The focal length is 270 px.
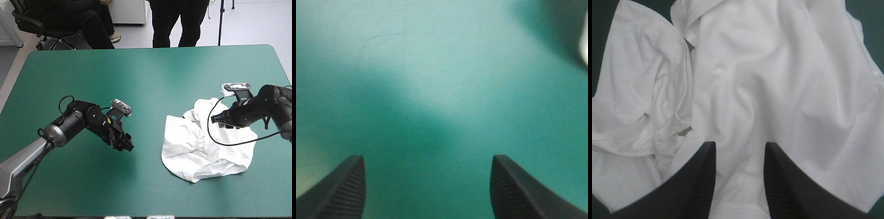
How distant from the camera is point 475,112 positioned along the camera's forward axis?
19.6cm

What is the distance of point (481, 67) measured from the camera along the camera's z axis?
193mm

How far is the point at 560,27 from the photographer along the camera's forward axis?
0.662 ft

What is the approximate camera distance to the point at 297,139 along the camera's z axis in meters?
0.175

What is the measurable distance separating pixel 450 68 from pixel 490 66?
29 mm

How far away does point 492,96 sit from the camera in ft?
0.646

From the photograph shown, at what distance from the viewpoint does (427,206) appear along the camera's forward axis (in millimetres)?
196

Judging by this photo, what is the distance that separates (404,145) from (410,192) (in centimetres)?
3.4

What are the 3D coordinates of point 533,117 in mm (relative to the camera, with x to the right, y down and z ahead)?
(66, 6, 204)

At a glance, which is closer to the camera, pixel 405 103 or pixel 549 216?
pixel 549 216

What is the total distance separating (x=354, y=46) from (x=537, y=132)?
142 mm

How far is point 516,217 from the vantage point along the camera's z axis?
0.094 meters

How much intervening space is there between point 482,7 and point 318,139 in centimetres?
14.1

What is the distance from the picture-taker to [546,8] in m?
0.198

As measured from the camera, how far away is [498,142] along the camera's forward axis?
20.1cm

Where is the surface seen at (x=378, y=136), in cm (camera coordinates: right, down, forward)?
(-4.3, 1.8, 18.4)

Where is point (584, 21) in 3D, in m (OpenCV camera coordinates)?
(0.103, -0.064, 0.204)

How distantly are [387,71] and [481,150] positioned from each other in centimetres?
8.7

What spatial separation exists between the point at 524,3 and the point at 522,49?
0.031 metres

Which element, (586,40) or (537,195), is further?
(586,40)

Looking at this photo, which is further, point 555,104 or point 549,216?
point 555,104
